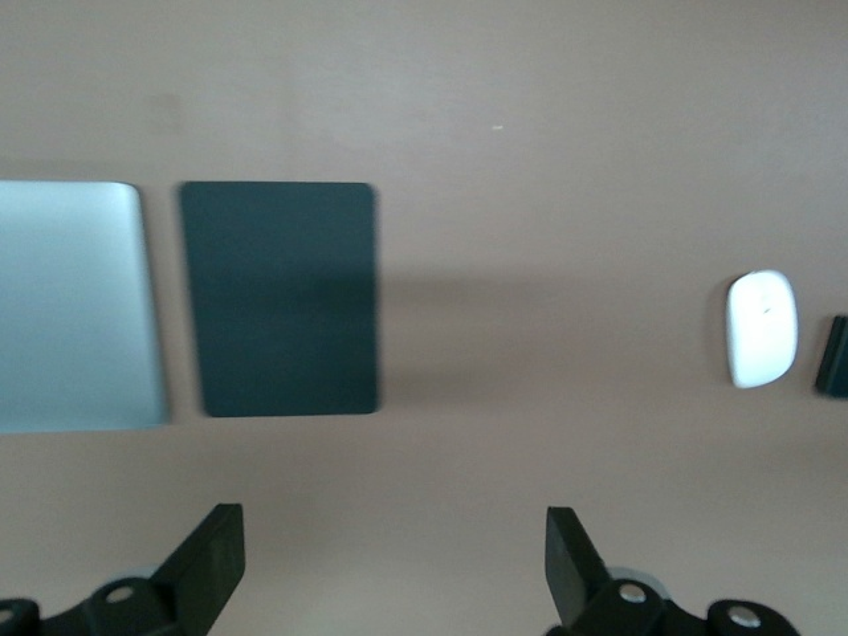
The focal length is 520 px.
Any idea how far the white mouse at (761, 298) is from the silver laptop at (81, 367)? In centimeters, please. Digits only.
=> 60.6
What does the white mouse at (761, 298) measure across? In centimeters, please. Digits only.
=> 6.4
